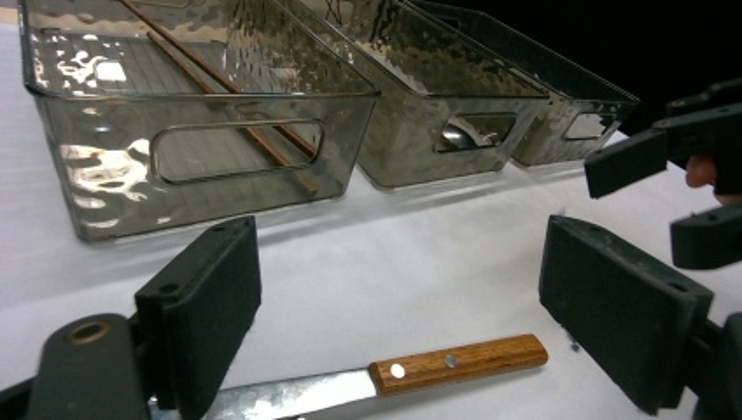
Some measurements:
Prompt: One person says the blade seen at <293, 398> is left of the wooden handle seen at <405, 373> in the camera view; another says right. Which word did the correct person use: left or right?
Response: Left.

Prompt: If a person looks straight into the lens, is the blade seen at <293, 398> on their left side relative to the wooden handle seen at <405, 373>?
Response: No.

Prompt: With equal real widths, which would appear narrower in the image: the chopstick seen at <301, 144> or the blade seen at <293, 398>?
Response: The chopstick.

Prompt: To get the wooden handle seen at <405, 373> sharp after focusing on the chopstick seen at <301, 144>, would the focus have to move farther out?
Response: No.

